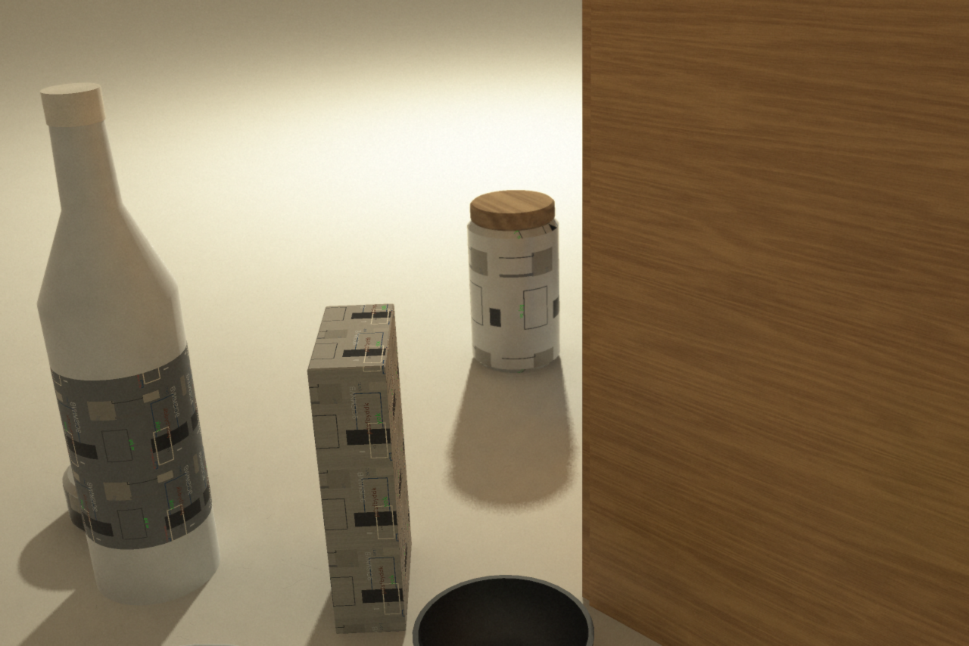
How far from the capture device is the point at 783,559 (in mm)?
520

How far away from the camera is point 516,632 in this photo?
1.981ft

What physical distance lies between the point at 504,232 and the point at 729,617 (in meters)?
0.403

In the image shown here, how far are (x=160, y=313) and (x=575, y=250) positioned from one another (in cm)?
67.4

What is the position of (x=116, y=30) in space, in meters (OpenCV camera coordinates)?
(-1.021, -0.813, 3.014)

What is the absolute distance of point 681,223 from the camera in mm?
502

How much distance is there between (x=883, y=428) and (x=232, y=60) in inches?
88.52

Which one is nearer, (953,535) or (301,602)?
(953,535)

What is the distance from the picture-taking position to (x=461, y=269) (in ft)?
3.808

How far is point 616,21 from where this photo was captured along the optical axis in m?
0.493

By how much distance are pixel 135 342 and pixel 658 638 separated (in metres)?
0.329

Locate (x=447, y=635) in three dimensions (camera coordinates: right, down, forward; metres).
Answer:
(-0.021, 0.171, 0.594)

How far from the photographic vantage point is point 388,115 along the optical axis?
1.881 m

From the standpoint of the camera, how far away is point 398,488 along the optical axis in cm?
60.7

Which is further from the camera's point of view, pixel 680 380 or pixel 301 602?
pixel 301 602

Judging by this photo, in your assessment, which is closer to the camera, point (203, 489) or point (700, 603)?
point (700, 603)

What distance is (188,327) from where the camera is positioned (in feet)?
3.417

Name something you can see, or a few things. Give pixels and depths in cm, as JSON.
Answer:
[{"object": "jar", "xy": [514, 280], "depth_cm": 88.4}, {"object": "bottle", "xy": [122, 374], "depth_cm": 59.1}]
